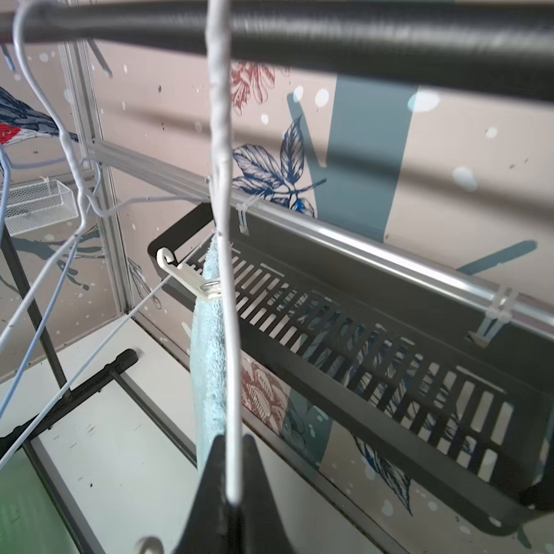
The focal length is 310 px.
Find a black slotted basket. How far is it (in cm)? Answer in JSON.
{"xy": [466, 413], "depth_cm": 26.0}
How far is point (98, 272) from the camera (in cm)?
83.9
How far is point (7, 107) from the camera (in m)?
0.578
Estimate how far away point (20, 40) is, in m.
0.155
